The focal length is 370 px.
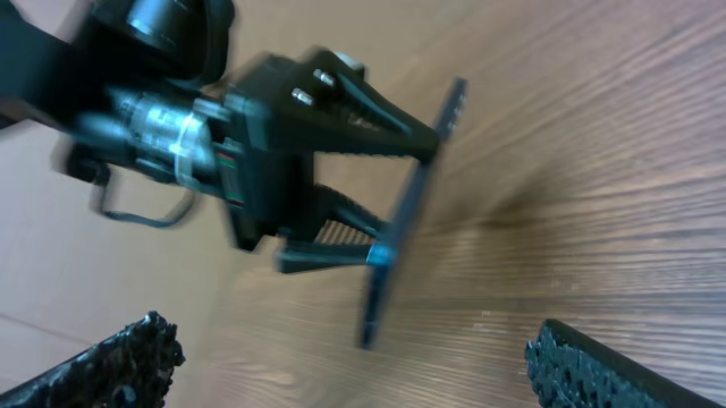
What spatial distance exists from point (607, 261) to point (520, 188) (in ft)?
0.312

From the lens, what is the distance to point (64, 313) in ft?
2.231

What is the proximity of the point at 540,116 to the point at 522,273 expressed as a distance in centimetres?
14.5

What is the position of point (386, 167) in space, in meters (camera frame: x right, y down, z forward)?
(0.037, -0.048, 0.510)

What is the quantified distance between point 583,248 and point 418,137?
0.144m

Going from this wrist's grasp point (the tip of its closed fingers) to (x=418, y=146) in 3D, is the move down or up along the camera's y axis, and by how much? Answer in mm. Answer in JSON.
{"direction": "up", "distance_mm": 59}

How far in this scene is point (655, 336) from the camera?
179 mm

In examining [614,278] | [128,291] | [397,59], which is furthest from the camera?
[128,291]

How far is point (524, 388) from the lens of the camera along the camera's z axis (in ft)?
0.710

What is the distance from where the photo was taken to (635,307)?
7.52 inches

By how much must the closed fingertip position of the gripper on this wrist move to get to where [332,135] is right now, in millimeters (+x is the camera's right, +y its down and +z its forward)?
(-11, -63, 59)

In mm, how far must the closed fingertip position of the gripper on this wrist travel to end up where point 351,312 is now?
320

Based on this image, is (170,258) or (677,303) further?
(170,258)

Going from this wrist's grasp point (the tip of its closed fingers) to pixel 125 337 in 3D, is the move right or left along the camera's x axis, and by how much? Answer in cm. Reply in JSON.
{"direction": "left", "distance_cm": 4.9}

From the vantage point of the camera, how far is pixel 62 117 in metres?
0.188

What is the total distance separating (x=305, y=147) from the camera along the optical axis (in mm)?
157

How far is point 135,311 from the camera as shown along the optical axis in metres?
0.731

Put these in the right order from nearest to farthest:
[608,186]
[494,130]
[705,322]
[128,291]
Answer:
[705,322] → [608,186] → [494,130] → [128,291]

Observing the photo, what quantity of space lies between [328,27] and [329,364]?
543mm

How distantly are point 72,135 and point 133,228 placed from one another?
2.065 feet

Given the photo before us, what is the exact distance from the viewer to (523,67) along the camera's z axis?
371mm

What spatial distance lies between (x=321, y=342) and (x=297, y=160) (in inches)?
10.71

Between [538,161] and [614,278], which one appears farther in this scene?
[538,161]

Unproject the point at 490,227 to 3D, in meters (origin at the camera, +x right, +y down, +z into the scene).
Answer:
(0.107, 0.020, 0.301)

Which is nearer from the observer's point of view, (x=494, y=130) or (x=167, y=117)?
(x=167, y=117)

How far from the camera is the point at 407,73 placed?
62.3cm

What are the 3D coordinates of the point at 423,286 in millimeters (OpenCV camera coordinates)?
(58, 76, 331)
